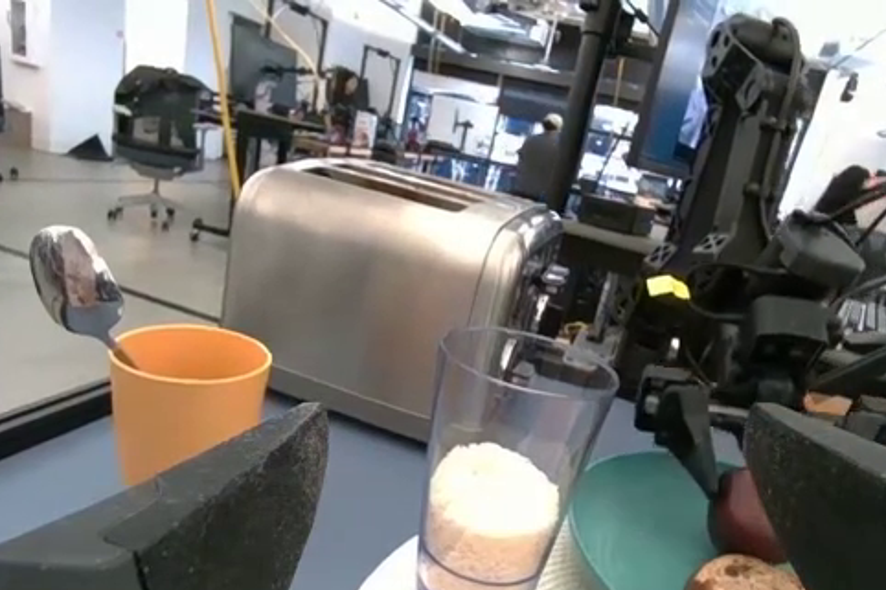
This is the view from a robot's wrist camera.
Q1. I'm curious how wide the spoon seen at (74, 276) is. Answer in inches. Leave out the unit.
A1. 1.4

Q2. real length of the spoon seen at (74, 276) (inches)? Leave out the unit.
A2. 2.6

Q3. Quick one: depth of the spoon seen at (74, 276) (inches)? Leave out the unit.
A3. 10.9

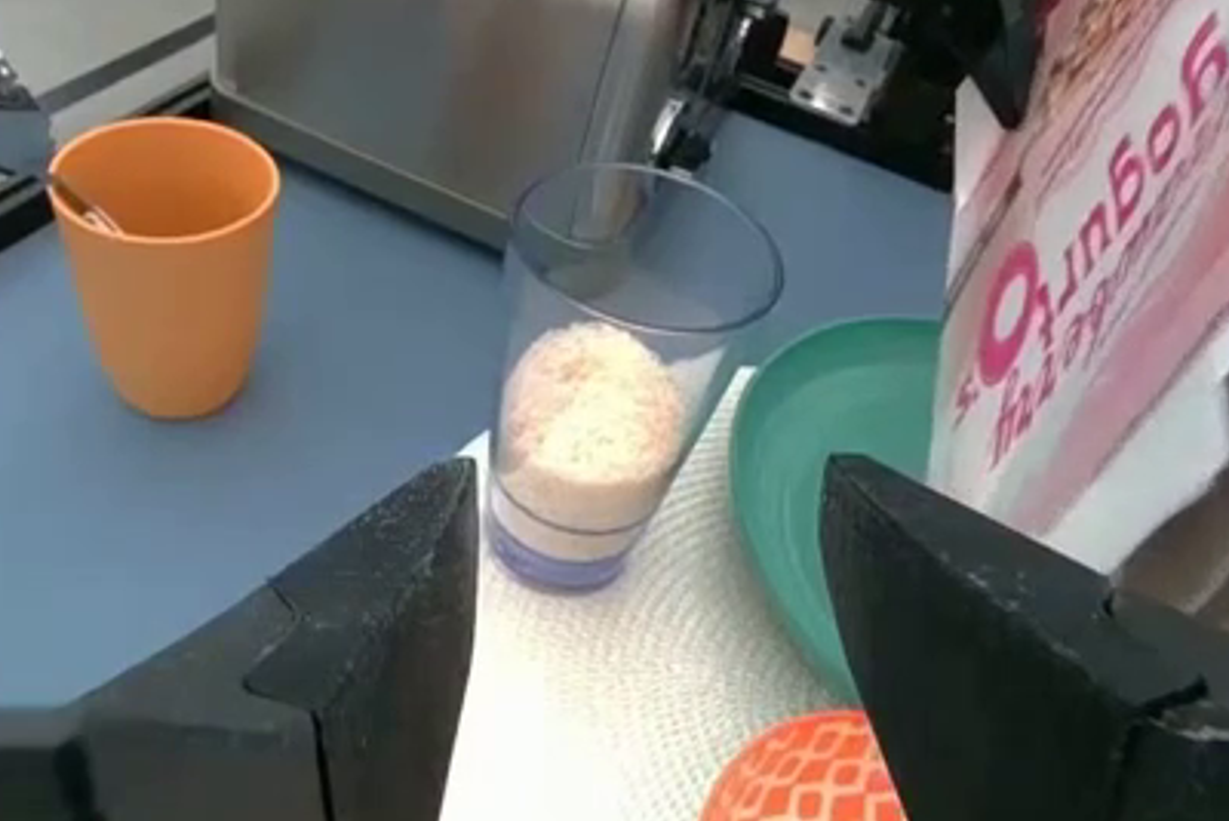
Q4. I'm curious how wide the orange cup seen at (164, 262) is. Answer in inches. Leave out the unit.
A4. 2.7

Q5. real length of the orange cup seen at (164, 262) (inches)? Leave out the unit.
A5. 4.7

Q6. Quick one: depth of the orange cup seen at (164, 262) (inches)? Leave out the unit.
A6. 13.6

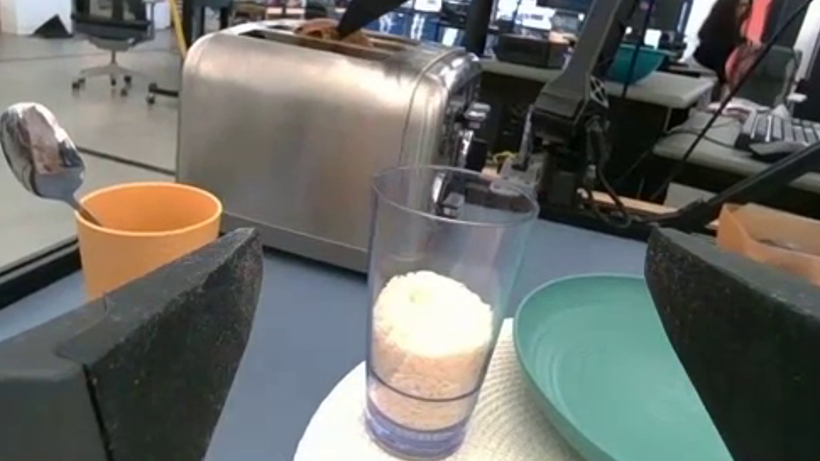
Q7. Quick one: depth of the spoon seen at (38, 154) (inches)? Leave out the unit.
A7. 11.2

